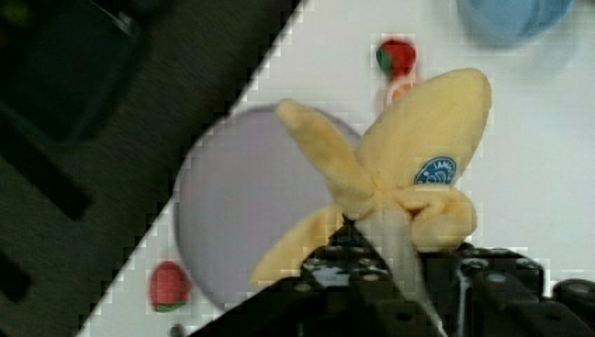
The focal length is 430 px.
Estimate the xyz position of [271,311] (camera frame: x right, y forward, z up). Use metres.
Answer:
(-0.007, 0.096, -0.032)

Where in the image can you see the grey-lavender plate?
(225, 211)

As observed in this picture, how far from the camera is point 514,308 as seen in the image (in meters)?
0.100

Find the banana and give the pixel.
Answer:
(413, 169)

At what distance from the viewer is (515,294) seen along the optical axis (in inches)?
4.25

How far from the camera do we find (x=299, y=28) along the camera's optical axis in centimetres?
45.1

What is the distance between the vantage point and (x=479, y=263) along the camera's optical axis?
0.130 meters

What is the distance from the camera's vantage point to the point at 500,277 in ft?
0.391

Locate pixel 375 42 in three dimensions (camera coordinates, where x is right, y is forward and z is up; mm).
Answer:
(75, 456, 127)

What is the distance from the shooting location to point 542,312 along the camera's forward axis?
0.296 ft

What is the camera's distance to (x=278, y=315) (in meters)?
0.094

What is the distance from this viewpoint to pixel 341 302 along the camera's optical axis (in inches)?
4.15
